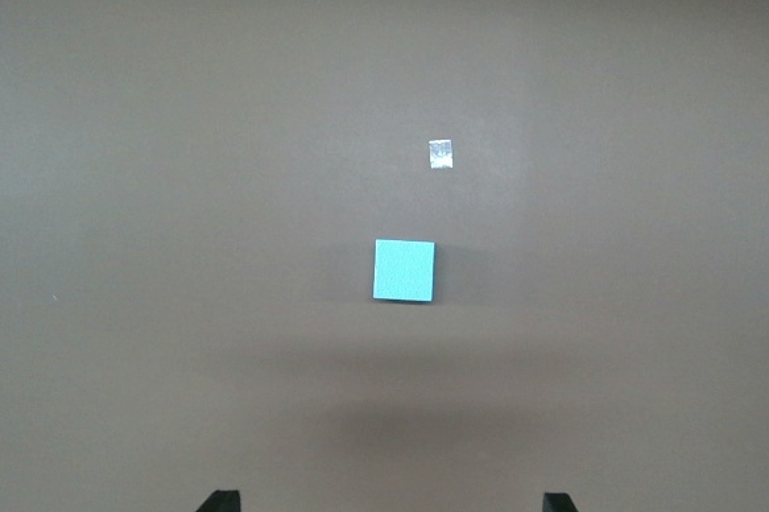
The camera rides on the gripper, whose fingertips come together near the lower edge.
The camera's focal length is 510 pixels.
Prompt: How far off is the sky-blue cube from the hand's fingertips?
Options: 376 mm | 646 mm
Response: 376 mm

